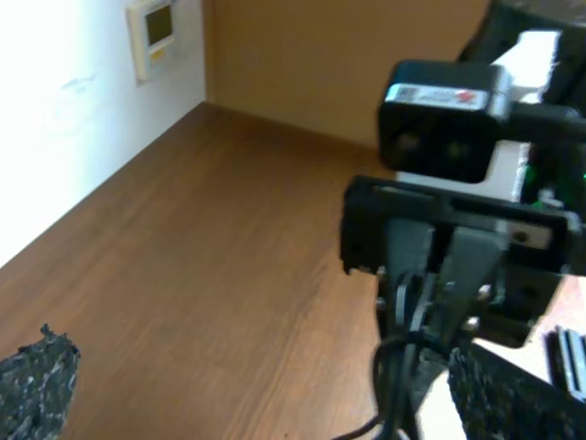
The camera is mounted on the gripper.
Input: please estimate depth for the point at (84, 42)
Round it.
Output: 0.56 m.
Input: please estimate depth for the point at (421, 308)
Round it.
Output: 0.15 m.
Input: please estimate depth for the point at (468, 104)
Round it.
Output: 0.13 m.
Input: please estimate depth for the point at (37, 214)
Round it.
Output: 0.57 m.
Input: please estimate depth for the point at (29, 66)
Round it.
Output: 0.49 m.
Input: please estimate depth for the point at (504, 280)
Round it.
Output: 0.19 m.
